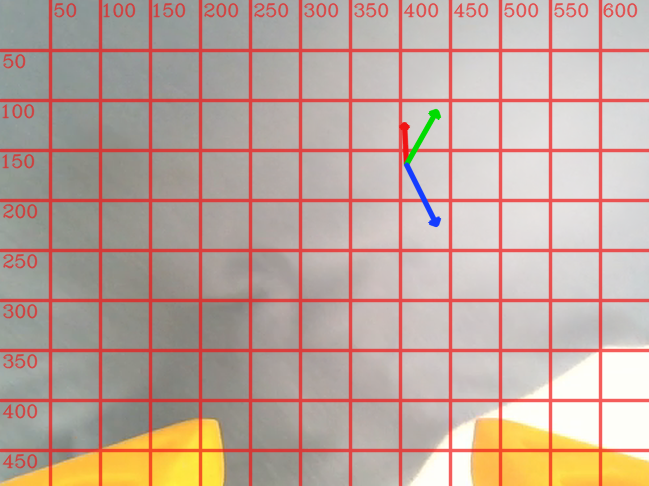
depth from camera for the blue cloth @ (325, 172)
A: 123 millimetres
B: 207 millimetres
A
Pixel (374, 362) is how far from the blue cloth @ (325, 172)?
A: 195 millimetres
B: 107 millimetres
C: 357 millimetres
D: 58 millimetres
D
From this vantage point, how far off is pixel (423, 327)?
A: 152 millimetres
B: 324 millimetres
A
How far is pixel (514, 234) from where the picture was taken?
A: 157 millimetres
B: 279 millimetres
A
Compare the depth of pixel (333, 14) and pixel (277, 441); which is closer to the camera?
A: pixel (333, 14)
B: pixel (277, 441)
A
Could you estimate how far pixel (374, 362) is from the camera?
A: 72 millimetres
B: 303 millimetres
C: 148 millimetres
C
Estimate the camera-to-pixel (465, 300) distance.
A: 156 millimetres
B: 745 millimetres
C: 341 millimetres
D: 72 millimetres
A
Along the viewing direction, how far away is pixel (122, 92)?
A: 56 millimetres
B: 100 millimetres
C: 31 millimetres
B
